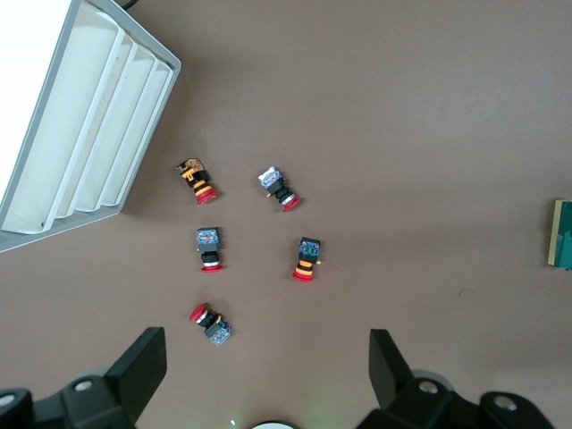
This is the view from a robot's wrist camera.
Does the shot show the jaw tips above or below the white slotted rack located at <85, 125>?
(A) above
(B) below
B
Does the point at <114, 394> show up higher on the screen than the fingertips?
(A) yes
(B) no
B
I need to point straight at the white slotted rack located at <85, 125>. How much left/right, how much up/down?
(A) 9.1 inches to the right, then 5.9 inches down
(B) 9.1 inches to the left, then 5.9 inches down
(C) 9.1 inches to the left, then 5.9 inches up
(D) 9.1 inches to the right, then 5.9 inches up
C
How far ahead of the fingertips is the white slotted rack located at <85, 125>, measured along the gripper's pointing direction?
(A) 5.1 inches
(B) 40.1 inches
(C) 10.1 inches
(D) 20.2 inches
C
